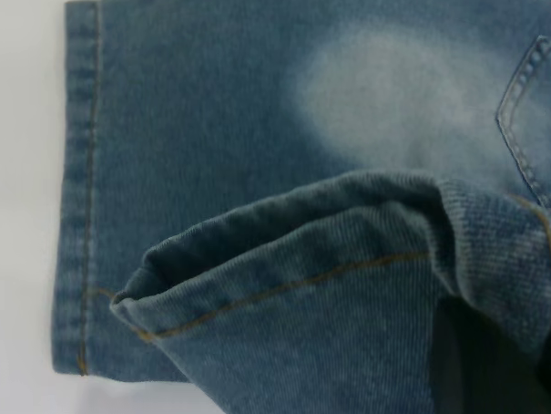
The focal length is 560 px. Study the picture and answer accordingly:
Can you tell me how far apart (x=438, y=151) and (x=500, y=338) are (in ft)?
0.684

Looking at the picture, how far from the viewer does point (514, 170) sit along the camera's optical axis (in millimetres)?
312

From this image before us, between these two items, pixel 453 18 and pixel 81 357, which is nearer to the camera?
pixel 81 357

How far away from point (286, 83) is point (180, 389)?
0.159 metres

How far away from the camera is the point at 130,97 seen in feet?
0.899

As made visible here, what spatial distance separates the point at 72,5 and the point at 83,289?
0.463ft

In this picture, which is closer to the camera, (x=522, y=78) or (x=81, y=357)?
(x=81, y=357)

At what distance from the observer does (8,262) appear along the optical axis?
0.254 m

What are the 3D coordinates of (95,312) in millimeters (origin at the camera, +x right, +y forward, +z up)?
(-80, 250, -47)

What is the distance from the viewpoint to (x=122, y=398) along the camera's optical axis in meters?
0.250

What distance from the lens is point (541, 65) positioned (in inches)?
13.05

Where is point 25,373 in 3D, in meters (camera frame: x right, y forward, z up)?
(-0.108, 0.245, -0.072)

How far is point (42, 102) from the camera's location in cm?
27.3

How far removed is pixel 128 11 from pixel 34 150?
0.083m

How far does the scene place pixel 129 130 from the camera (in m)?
0.271

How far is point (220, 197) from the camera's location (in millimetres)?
269

